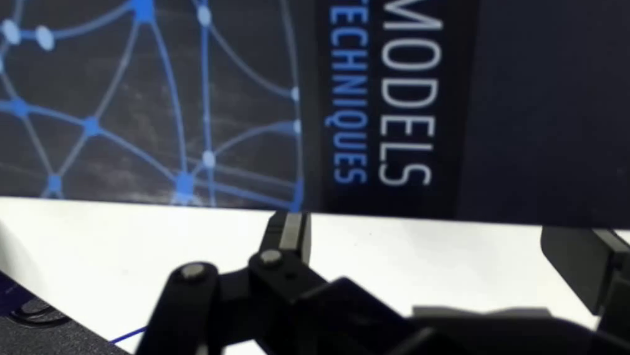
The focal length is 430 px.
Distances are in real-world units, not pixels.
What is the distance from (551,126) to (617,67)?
15mm

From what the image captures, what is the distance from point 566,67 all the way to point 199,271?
94 millimetres

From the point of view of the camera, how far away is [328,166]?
9.5 cm

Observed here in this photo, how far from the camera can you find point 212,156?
0.10 metres

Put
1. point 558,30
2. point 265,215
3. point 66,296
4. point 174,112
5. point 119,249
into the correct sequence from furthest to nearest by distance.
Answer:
point 66,296 > point 119,249 > point 265,215 > point 174,112 > point 558,30

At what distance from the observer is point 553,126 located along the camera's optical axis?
82mm

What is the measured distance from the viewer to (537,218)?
0.09 metres

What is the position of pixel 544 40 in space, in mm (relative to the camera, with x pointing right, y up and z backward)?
(42, 25, -76)

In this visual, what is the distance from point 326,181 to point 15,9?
7.5 cm

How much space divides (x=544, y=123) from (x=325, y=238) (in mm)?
138

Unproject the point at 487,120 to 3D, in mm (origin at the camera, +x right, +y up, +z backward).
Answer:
(35, 12, -84)

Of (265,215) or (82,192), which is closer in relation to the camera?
(82,192)

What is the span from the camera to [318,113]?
0.09 m

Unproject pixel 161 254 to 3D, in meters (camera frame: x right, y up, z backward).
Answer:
(-0.080, -0.040, -0.230)

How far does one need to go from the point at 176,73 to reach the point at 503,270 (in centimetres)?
17.1

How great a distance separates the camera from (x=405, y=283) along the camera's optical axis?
8.27 inches

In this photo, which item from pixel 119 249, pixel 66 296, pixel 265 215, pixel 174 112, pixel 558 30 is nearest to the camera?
pixel 558 30

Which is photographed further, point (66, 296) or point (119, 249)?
point (66, 296)

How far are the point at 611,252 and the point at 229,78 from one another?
111mm

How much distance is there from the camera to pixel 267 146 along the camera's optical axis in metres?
0.10

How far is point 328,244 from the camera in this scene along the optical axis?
0.21 metres

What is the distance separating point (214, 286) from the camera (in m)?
0.10

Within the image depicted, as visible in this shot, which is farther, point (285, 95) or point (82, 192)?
point (82, 192)
